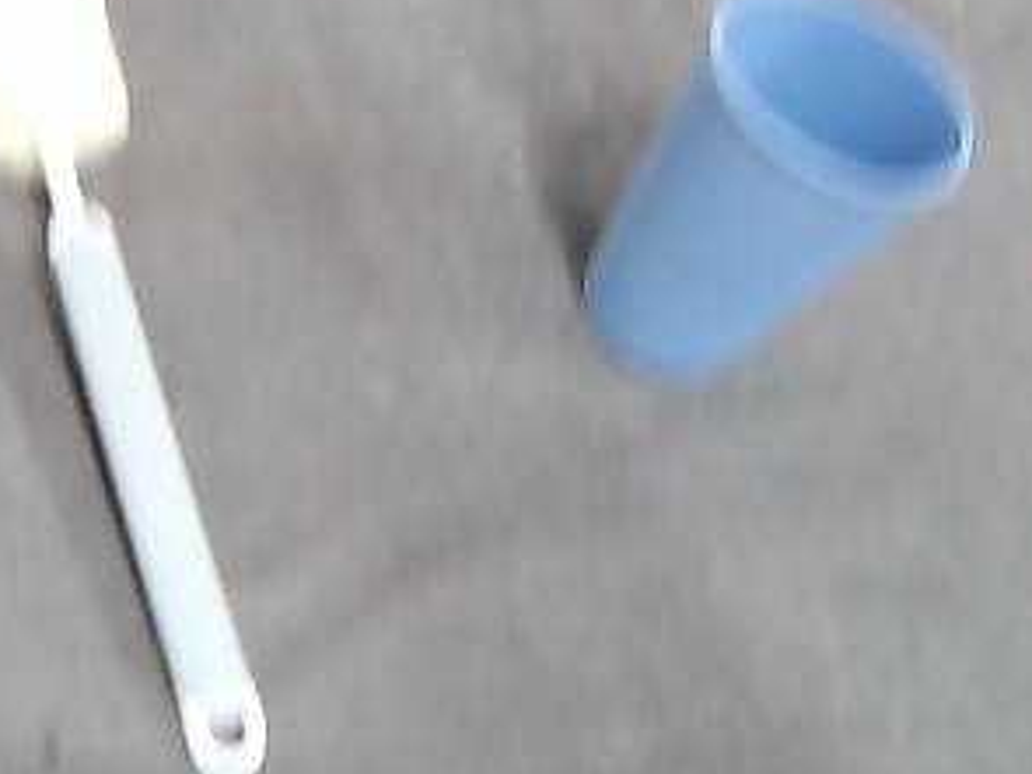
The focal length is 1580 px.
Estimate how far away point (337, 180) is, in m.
0.509
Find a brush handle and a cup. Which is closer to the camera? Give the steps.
Brush handle: pixel (222, 719), depth ≈ 38.9 cm
Cup: pixel (823, 124), depth ≈ 47.5 cm
Comparison: 38.9 < 47.5
Closer to the camera: brush handle
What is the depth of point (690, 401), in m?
0.507
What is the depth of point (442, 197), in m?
0.520
